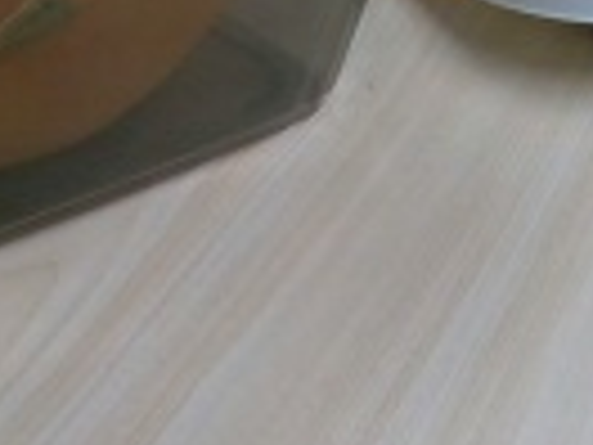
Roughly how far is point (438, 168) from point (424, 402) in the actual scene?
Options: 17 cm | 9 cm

9 cm

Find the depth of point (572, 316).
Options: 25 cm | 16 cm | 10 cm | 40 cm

25 cm

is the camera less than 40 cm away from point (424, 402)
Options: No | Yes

Yes

